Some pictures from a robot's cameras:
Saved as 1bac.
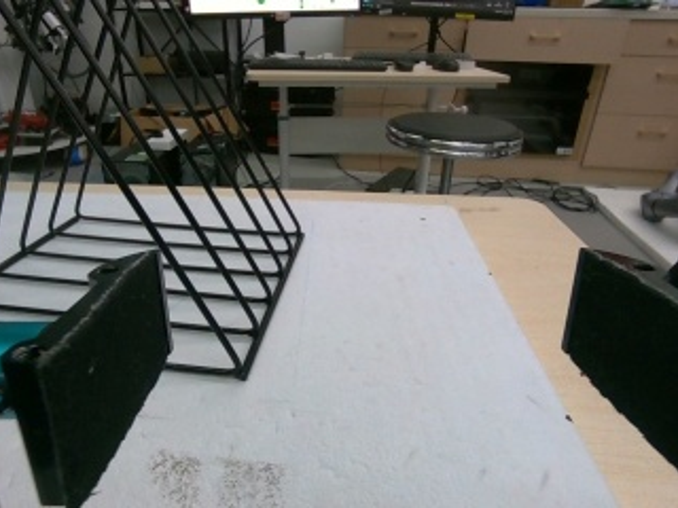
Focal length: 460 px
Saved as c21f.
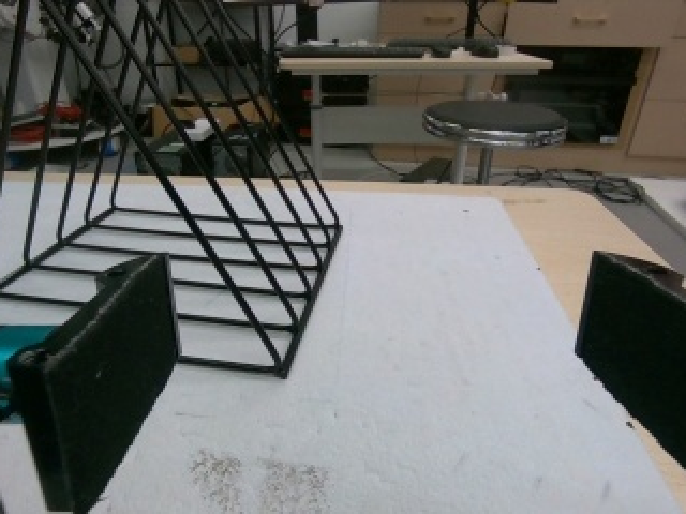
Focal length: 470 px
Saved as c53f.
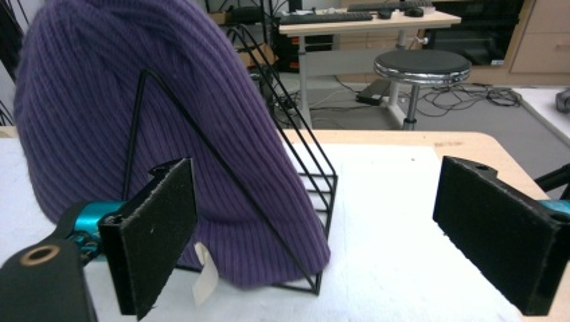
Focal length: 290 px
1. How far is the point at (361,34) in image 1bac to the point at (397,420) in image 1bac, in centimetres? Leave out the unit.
242
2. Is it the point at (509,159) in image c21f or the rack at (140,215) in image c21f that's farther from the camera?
point at (509,159) in image c21f
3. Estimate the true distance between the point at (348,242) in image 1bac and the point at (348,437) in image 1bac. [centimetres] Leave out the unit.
18
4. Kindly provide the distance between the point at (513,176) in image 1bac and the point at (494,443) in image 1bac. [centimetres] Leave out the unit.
257
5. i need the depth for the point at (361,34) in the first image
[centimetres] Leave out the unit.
232
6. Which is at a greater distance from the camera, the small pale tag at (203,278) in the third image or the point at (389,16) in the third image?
point at (389,16) in the third image
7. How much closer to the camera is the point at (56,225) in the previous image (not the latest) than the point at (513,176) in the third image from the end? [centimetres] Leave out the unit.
220
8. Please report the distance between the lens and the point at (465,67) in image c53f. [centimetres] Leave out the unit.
94
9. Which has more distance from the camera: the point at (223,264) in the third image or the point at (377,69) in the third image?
point at (377,69) in the third image
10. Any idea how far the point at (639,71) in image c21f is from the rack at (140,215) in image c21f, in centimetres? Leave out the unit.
259
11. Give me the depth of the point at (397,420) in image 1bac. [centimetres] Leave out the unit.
20
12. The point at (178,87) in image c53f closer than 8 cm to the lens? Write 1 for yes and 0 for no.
0
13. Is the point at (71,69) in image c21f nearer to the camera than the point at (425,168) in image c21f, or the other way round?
point at (425,168) in image c21f
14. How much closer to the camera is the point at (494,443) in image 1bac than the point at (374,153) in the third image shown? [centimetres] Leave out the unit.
21
